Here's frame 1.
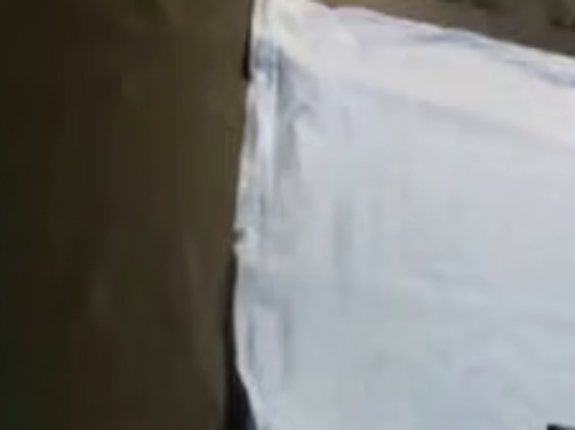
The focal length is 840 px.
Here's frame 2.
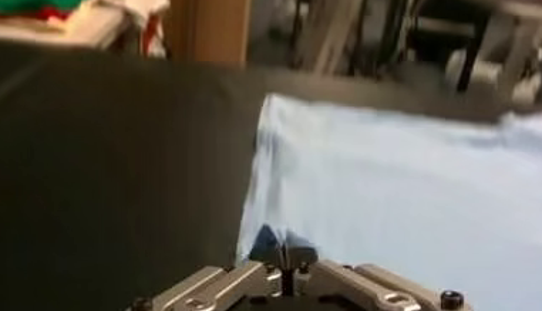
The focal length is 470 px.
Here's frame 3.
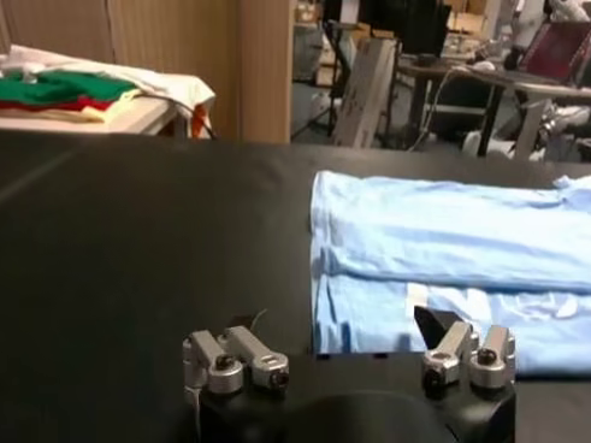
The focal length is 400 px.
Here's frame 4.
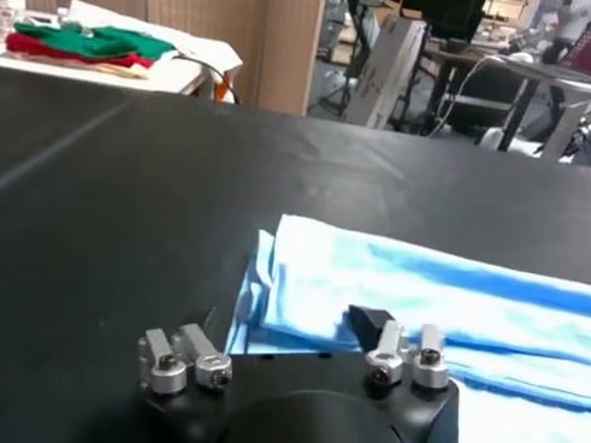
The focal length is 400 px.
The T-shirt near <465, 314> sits 0.25 metres from the camera.
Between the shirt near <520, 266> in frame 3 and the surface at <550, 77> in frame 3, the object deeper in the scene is the surface at <550, 77> in frame 3.
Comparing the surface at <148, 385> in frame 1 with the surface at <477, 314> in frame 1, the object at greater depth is the surface at <477, 314> in frame 1.
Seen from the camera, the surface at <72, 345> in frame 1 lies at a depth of 0.32 metres.
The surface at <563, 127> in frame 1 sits 0.55 metres from the camera.
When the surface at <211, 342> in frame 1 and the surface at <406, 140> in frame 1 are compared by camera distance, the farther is the surface at <406, 140> in frame 1.
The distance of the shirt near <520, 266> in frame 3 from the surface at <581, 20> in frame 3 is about 2.72 metres.
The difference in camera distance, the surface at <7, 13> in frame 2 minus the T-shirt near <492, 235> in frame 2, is 0.31 metres.
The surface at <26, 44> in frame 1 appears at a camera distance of 0.50 metres.
